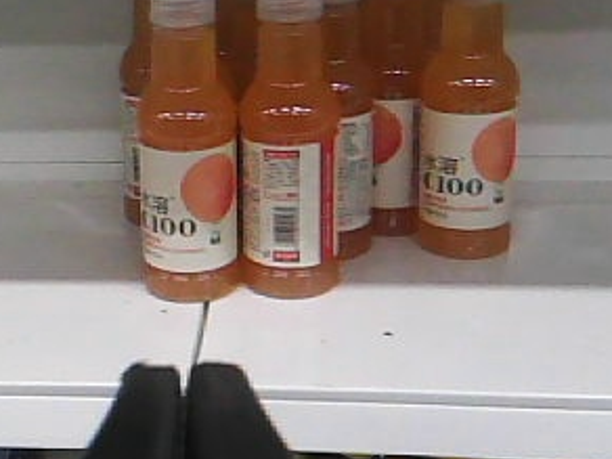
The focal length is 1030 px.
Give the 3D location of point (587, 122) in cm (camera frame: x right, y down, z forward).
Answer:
(22.2, -8.6, 85.9)

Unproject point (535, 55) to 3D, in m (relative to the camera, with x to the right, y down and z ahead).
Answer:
(0.180, -0.138, 0.844)

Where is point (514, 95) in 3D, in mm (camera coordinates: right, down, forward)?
(135, -88, 697)

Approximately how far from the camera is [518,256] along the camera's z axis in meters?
0.73

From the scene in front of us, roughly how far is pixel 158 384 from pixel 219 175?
20.87 inches

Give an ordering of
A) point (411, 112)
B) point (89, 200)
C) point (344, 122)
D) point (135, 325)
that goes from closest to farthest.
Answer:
point (135, 325) → point (344, 122) → point (411, 112) → point (89, 200)

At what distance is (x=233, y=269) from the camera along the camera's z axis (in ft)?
2.21

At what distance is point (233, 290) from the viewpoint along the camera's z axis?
679mm

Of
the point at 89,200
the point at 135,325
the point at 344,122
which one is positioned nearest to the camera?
the point at 135,325

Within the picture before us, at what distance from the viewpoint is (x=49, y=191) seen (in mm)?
852

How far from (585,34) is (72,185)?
43.0 cm

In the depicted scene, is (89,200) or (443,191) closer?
(443,191)

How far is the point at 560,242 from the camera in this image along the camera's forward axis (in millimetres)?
757

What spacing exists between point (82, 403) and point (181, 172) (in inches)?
5.99

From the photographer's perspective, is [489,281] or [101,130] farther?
[101,130]

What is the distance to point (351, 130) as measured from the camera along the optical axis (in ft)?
2.24

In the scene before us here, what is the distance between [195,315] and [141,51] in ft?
0.67

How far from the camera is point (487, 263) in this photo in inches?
28.47

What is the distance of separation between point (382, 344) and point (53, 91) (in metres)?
0.39

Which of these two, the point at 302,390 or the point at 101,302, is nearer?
the point at 302,390

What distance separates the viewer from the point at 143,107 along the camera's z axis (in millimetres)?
637

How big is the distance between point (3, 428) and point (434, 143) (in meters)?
0.34

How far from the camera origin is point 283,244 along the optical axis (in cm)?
65.4
